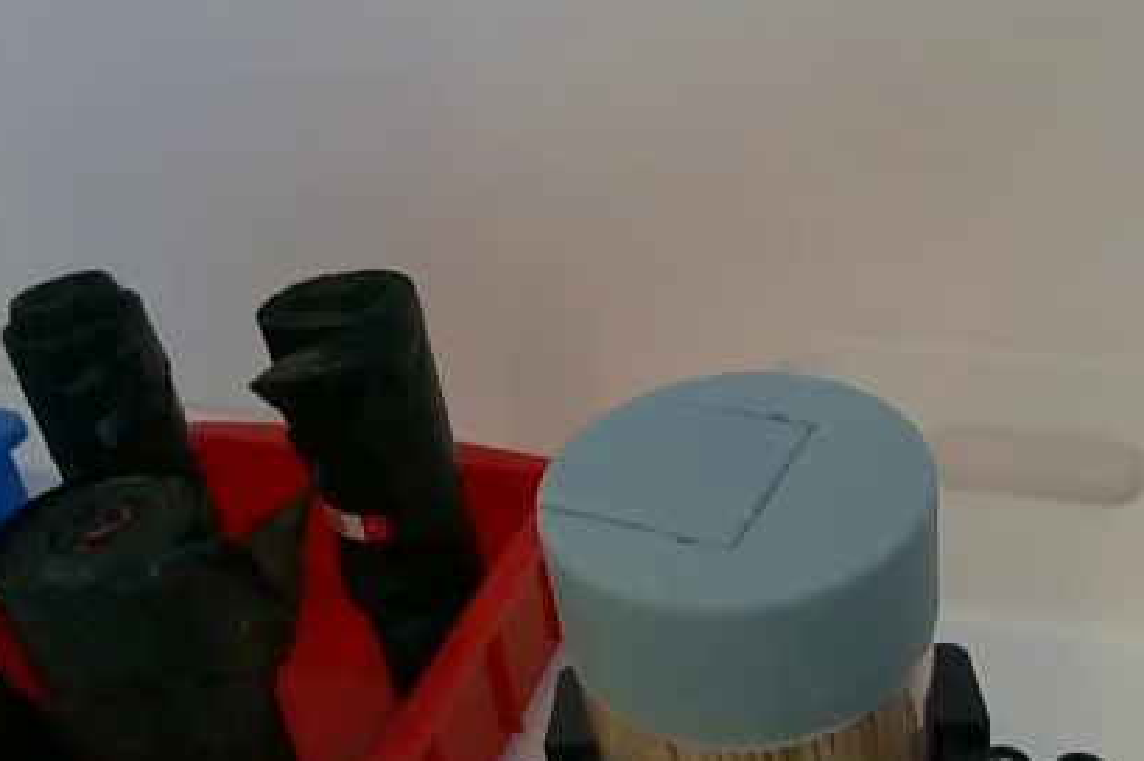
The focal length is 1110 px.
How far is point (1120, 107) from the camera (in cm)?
38.7
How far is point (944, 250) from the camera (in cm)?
43.7
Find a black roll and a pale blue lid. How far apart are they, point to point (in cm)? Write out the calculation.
Black roll: at (356, 381), depth ~ 32.4 cm
Pale blue lid: at (734, 521), depth ~ 12.1 cm
Offset across the image ~ 11.2 cm
Depth offset = 32.4 - 12.1 = 20.3 cm
Distance = sqrt(offset across the image**2 + depth offset**2) = sqrt(11.2**2 + 20.3**2) = 23.2 cm
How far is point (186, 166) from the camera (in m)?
0.512
